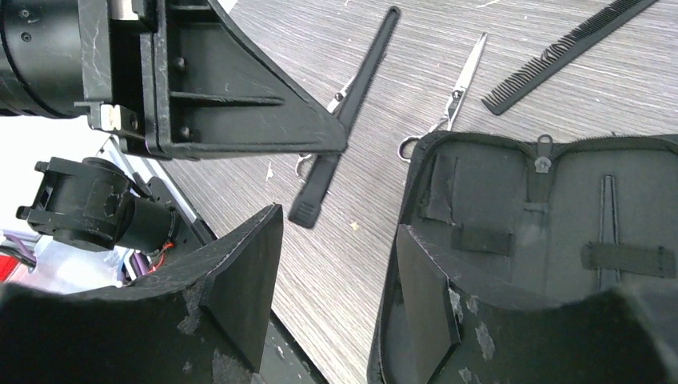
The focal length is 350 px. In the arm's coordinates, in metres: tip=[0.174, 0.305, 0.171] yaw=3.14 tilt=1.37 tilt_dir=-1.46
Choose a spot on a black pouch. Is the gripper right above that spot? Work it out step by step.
Black pouch: pixel (514, 270)
Spot straight below the gripper: (434, 290)
Error right in the picture ~ 0.061 m
Error up in the picture ~ 0.008 m
Picture right, in the arm's axes = (cos(yaw), sin(yaw)) = (cos(3.14), sin(3.14)) = (-1.000, 0.002)
Picture up, in the arm's axes = (-sin(yaw), cos(yaw)) = (-0.002, -1.000)
Move = error right * picture right + error up * picture up = 0.061 * (-1.000, 0.002) + 0.008 * (-0.002, -1.000) = (-0.061, -0.008) m
Target = tip + move = (0.174, 0.305) + (-0.061, -0.008) = (0.113, 0.297) m
Distance to move = sqrt((-0.061)**2 + (-0.008)**2) = 0.062 m
Lined up (within 0.02 m)? 0.062 >= 0.02, so no
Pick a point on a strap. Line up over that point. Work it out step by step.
Strap: pixel (651, 262)
Spot straight below the gripper: (434, 290)
Error right in the picture ~ 0.134 m
Error up in the picture ~ 0.002 m
Picture right, in the arm's axes = (cos(yaw), sin(yaw)) = (cos(3.14), sin(3.14)) = (-1.000, 0.002)
Picture up, in the arm's axes = (-sin(yaw), cos(yaw)) = (-0.002, -1.000)
Move = error right * picture right + error up * picture up = 0.134 * (-1.000, 0.002) + 0.002 * (-0.002, -1.000) = (-0.134, -0.002) m
Target = tip + move = (0.174, 0.305) + (-0.134, -0.002) = (0.040, 0.303) m
Distance to move = sqrt((-0.134)**2 + (-0.002)**2) = 0.134 m
Lined up already (within 0.02 m)? 0.134 >= 0.02, so no
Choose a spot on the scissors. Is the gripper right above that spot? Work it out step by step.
Scissors: pixel (469, 71)
Spot straight below the gripper: (434, 290)
Error right in the picture ~ 0.060 m
Error up in the picture ~ 0.194 m
Picture right, in the arm's axes = (cos(yaw), sin(yaw)) = (cos(3.14), sin(3.14)) = (-1.000, 0.002)
Picture up, in the arm's axes = (-sin(yaw), cos(yaw)) = (-0.002, -1.000)
Move = error right * picture right + error up * picture up = 0.060 * (-1.000, 0.002) + 0.194 * (-0.002, -1.000) = (-0.060, -0.194) m
Target = tip + move = (0.174, 0.305) + (-0.060, -0.194) = (0.114, 0.111) m
Distance to move = sqrt((-0.060)**2 + (-0.194)**2) = 0.203 m
Lined up (within 0.02 m)? 0.203 >= 0.02, so no
